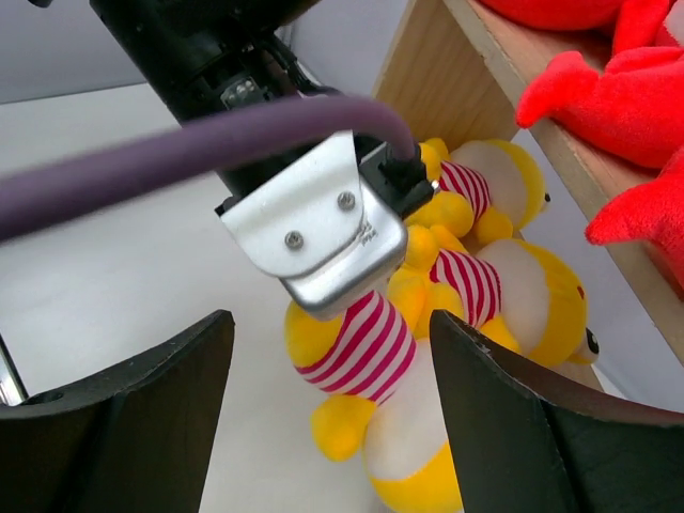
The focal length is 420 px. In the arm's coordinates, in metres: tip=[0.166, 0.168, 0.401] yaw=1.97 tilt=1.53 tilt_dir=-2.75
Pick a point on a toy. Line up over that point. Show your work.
Toy: pixel (493, 195)
Where the gripper would land: (331, 316)
Offset right in the picture ≈ 0.204 m
Offset up in the picture ≈ 0.241 m
Picture right, in the arm's axes = (cos(yaw), sin(yaw)) = (cos(1.97), sin(1.97)) = (-0.389, 0.921)
Picture up, in the arm's axes = (-sin(yaw), cos(yaw)) = (-0.921, -0.389)
Move = offset right · picture right + offset up · picture up = 0.204 · (-0.389, 0.921) + 0.241 · (-0.921, -0.389) = (-0.301, 0.094) m
Target = tip + move = (0.166, 0.168) + (-0.301, 0.094) = (-0.135, 0.262) m
Distance to move = √((-0.301)² + 0.094²) = 0.315 m
Lined up already (within 0.02 m)? 0.315 ≥ 0.02, so no
